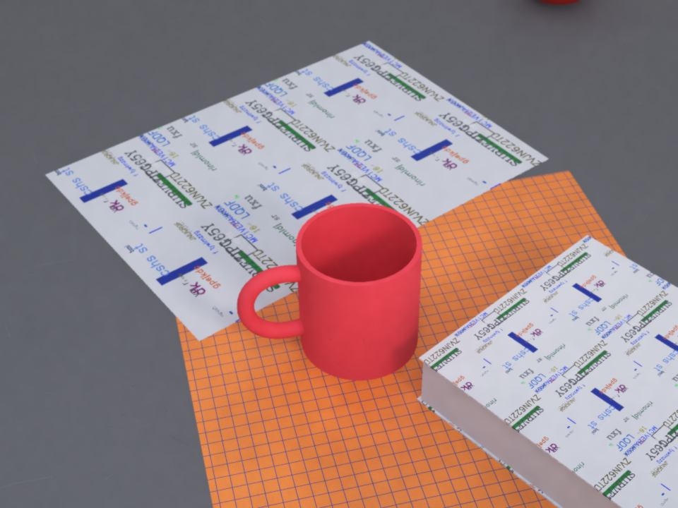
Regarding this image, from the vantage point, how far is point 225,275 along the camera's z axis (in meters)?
0.714

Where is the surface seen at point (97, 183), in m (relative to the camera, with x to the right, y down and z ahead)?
(-0.172, -0.051, 0.788)

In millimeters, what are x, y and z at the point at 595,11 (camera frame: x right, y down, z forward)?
(222, -210, 960)

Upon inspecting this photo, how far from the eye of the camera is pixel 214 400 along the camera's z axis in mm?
635

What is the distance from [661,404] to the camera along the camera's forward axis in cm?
58.2

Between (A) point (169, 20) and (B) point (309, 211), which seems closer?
(B) point (309, 211)

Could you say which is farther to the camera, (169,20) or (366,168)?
(169,20)

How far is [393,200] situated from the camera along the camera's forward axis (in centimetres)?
76.9

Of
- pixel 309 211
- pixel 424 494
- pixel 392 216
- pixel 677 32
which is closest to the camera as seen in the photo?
pixel 424 494

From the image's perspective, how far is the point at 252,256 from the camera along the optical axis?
72.7 cm

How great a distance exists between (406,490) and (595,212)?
269 millimetres

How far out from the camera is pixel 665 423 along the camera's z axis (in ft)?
1.879

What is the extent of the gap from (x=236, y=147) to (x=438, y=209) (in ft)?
0.533

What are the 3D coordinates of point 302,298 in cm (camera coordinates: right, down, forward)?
(-2.1, 2.5, 62.9)

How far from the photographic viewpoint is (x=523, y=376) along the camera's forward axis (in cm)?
59.9

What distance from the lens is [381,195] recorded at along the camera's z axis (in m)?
0.773

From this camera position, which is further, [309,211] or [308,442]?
[309,211]

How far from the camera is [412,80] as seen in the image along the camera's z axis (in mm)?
882

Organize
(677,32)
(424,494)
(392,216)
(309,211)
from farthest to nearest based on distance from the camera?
(677,32) → (309,211) → (392,216) → (424,494)

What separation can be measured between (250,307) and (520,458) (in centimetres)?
17.1

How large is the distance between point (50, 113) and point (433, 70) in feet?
0.997

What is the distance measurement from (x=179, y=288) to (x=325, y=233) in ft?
0.374

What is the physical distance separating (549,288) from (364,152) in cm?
21.5
